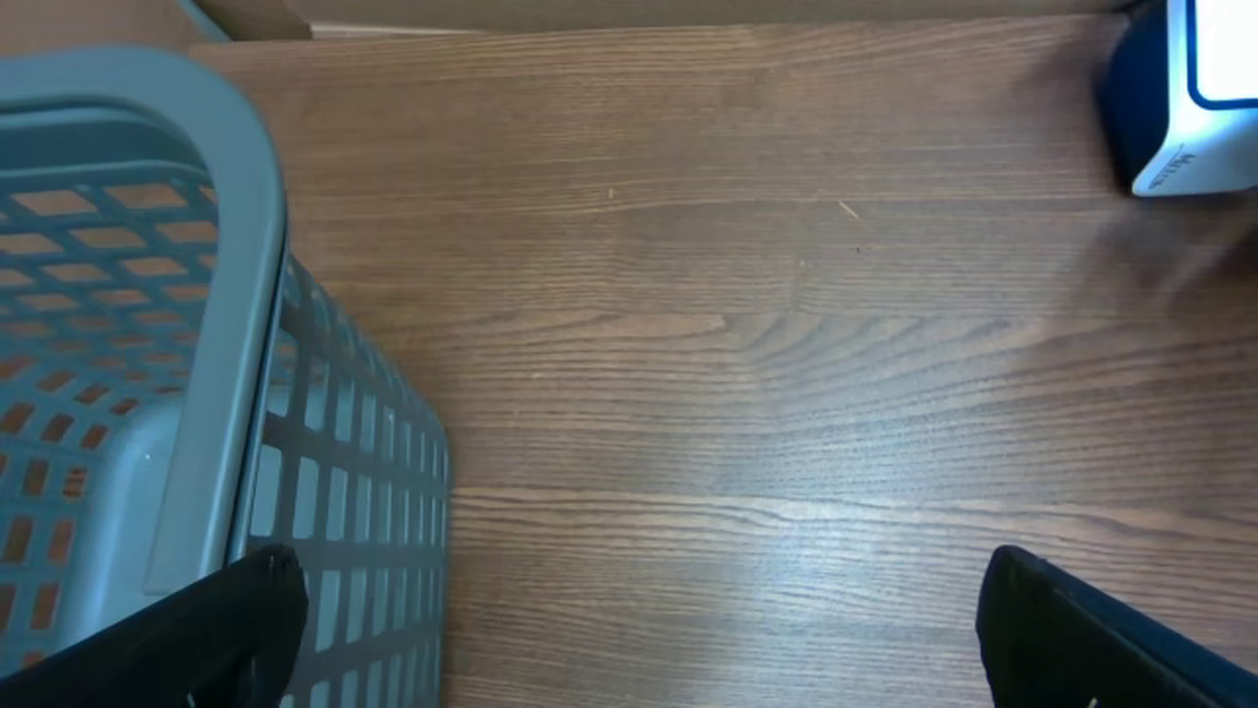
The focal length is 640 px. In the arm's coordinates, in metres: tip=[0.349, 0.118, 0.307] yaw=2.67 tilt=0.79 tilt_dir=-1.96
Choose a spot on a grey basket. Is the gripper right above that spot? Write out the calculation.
Grey basket: pixel (221, 431)
Where the gripper would land: (671, 579)
Error right in the image ≈ -0.099 m
Error up in the image ≈ 0.031 m
Image right, in the arm's axes = (cos(yaw), sin(yaw)) = (cos(2.67), sin(2.67)) = (-0.891, 0.454)
Image up, in the arm's axes = (-sin(yaw), cos(yaw)) = (-0.454, -0.891)
Move = error right × image right + error up × image up = -0.099 × (-0.891, 0.454) + 0.031 × (-0.454, -0.891) = (0.074, -0.073) m
Goal = tip + move = (0.349, 0.118) + (0.074, -0.073) = (0.423, 0.045) m
Length of the move = √(0.074² + (-0.073)²) = 0.104 m
Lined up (within 0.02 m)? 0.104 ≥ 0.02, so no
